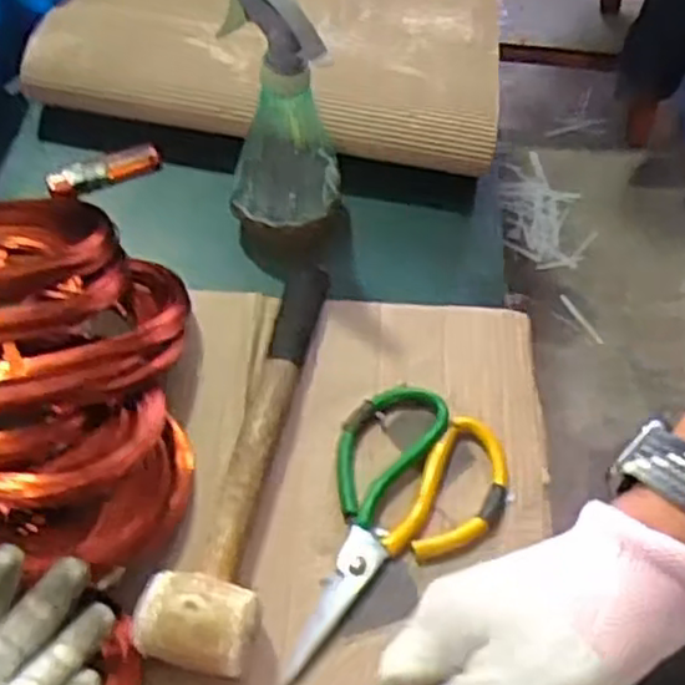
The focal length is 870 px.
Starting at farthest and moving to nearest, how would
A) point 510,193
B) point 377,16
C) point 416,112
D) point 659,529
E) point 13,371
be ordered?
point 510,193
point 377,16
point 416,112
point 13,371
point 659,529

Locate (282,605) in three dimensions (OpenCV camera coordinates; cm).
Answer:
(-3.4, 14.6, 50.2)

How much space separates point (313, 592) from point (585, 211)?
1388 mm

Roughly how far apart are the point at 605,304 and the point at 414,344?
3.613ft

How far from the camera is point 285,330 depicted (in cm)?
57.1

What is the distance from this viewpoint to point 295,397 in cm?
55.2

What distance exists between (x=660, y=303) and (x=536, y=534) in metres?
1.167

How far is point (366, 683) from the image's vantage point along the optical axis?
1.623 feet

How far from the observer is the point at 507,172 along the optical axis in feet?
5.950

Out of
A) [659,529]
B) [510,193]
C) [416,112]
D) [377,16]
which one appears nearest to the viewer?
[659,529]

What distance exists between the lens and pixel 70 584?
0.452m

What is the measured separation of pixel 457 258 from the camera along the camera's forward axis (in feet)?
2.109

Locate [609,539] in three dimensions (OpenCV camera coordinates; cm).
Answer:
(9.5, 7.0, 31.9)

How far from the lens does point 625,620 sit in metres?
0.304

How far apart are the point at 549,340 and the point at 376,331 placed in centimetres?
103.0

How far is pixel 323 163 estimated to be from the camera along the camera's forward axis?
2.043 feet

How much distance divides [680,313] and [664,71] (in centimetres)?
43.6

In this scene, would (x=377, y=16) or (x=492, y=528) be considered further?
(x=377, y=16)

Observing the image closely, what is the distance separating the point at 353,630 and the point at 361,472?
103mm

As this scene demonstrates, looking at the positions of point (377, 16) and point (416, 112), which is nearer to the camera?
point (416, 112)

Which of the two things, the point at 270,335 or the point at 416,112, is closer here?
the point at 270,335

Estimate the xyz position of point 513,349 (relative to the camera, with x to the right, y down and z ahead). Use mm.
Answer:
(119, 4, 606)

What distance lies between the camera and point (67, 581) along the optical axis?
452 millimetres
